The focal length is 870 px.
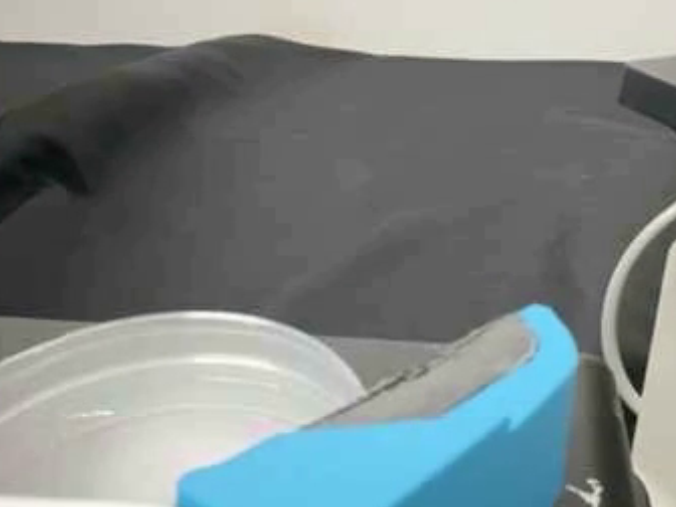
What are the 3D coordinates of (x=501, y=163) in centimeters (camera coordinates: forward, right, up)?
(65.1, 12.4, 6.8)

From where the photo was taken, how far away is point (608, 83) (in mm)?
836

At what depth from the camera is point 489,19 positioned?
933 millimetres

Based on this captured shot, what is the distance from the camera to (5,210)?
563 millimetres

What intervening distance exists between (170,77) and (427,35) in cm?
31.3

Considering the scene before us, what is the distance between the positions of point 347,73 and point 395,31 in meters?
0.109

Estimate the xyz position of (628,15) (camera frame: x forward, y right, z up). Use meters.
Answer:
(0.898, 0.309, 0.255)

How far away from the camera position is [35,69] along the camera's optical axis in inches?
37.08

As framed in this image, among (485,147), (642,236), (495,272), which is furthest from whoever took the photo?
(485,147)

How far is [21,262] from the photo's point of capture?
0.520 meters

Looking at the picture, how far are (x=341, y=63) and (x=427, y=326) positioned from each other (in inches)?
21.06

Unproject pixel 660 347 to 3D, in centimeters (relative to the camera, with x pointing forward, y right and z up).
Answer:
(29.4, 11.2, -3.3)

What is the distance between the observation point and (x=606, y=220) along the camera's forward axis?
0.551 m

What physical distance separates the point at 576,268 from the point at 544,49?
506 millimetres

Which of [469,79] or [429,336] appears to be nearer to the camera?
[429,336]

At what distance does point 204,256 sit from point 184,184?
0.384 ft

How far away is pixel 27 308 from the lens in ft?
1.576

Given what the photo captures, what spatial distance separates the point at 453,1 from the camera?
93.3 cm

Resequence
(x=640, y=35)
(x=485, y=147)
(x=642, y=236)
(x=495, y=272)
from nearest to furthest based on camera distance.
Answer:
(x=642, y=236), (x=495, y=272), (x=485, y=147), (x=640, y=35)

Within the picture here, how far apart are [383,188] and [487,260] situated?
5.16 inches

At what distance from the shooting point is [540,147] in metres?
0.680

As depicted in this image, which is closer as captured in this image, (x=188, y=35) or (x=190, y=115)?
(x=190, y=115)

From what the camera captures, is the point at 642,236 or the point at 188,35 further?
the point at 188,35
